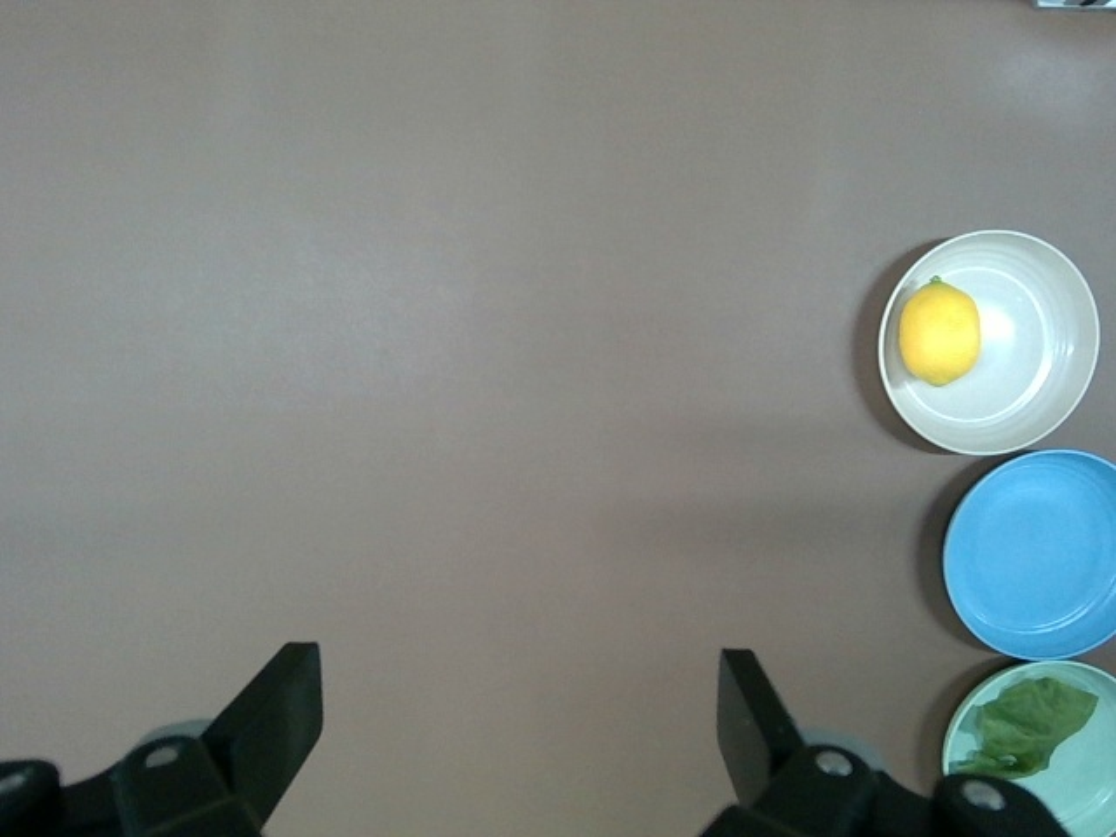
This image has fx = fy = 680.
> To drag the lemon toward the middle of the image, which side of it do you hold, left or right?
left
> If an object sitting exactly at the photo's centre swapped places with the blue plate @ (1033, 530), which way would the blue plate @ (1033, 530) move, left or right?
left
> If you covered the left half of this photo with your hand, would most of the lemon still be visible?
yes
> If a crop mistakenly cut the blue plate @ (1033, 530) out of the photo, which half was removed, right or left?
right
